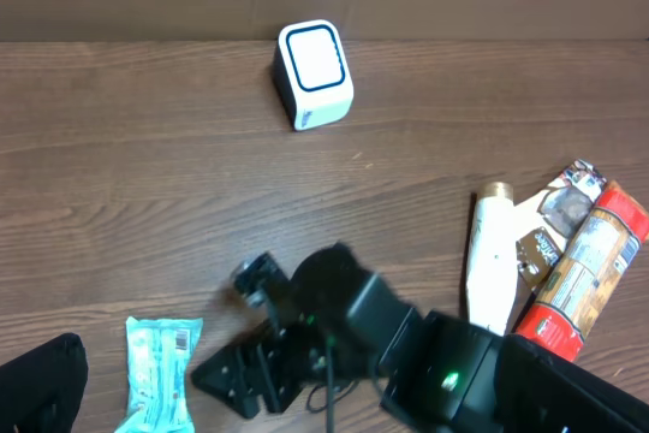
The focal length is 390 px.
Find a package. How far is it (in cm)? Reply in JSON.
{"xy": [620, 226], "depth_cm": 56.3}
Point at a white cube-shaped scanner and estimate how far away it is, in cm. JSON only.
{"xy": [313, 79], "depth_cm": 52.7}
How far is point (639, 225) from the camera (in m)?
0.568
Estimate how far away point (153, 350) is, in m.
0.433
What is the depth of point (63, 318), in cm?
45.0
